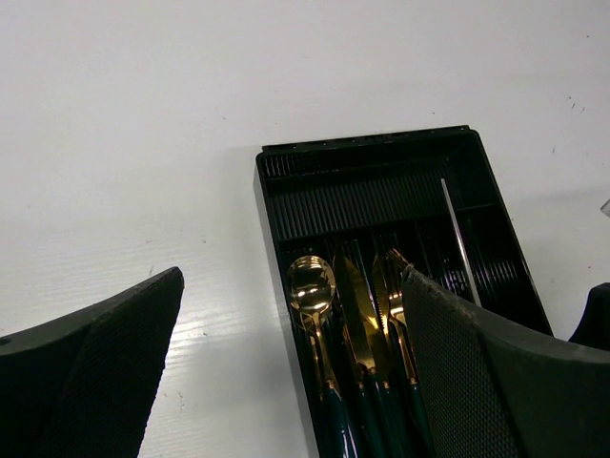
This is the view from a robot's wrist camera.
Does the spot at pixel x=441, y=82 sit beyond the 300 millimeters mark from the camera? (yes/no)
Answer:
Yes
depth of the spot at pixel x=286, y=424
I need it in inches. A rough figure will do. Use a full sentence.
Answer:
The range from the camera to the spot at pixel x=286, y=424 is 12 inches.
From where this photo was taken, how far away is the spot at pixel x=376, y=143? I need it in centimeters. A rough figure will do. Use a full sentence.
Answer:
The spot at pixel x=376, y=143 lies at roughly 33 centimeters from the camera.
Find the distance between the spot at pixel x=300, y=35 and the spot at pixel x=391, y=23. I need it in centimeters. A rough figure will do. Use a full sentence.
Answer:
Measured in 3D, the distance from the spot at pixel x=300, y=35 to the spot at pixel x=391, y=23 is 12 centimeters.
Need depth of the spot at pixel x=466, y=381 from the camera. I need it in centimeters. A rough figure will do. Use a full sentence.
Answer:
From the viewpoint of this photo, the spot at pixel x=466, y=381 is 8 centimeters away.
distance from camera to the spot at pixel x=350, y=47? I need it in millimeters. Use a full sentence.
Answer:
In this image, the depth of the spot at pixel x=350, y=47 is roughly 424 millimeters.
